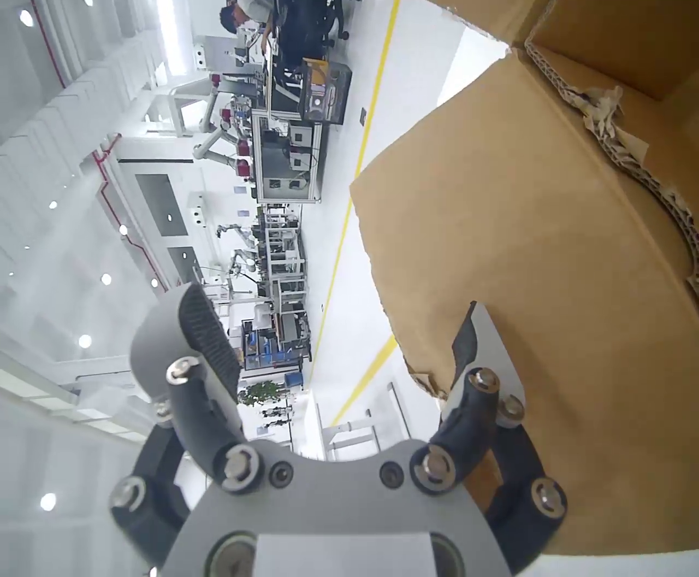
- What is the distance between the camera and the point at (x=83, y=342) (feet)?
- Close to 14.2 ft.
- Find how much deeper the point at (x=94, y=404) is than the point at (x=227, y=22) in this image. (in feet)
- 6.3 ft behind.
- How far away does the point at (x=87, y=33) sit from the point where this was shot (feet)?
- Close to 11.8 ft.
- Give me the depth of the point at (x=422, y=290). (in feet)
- Somewhere near 0.5 ft.
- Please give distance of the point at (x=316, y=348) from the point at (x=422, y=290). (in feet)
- Around 16.2 ft.
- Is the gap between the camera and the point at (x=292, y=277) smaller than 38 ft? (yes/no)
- yes
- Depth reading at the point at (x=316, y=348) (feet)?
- Roughly 16.2 ft.
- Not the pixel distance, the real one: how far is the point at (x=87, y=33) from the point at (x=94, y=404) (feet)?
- My estimate is 20.7 ft.
